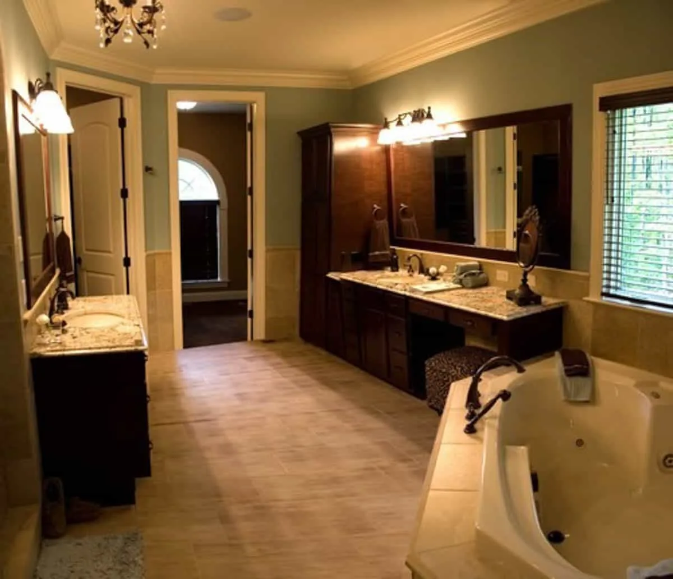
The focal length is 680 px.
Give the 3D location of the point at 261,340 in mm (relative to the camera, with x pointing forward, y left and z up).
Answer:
(6594, 724, -496)

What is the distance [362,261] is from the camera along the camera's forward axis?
5.89 metres

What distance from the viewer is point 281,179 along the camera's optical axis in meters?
6.46

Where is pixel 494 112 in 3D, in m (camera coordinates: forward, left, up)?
(4.62, -1.07, 1.20)

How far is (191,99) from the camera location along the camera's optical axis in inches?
242

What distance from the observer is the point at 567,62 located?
3984 millimetres

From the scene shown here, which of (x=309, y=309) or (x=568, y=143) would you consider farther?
(x=309, y=309)

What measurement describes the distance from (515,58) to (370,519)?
301cm

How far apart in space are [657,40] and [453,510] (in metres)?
2.62

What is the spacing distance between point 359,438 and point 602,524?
155 cm

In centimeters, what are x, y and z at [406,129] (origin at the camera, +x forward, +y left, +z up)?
(546, -56, 128)

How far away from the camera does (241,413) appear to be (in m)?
4.54

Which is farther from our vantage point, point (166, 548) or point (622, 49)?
point (622, 49)

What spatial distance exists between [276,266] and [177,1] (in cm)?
298

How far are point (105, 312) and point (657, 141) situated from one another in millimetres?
3236

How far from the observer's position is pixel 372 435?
162 inches

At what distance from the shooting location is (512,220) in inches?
179

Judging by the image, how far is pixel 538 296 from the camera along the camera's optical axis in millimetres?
4141

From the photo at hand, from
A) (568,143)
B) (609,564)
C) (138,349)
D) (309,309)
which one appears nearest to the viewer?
(609,564)

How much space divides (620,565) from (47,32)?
441 cm

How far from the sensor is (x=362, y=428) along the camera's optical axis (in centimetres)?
423

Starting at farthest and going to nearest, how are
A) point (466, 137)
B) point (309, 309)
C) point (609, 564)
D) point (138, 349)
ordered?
point (309, 309) → point (466, 137) → point (138, 349) → point (609, 564)

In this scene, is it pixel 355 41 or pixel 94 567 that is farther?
pixel 355 41
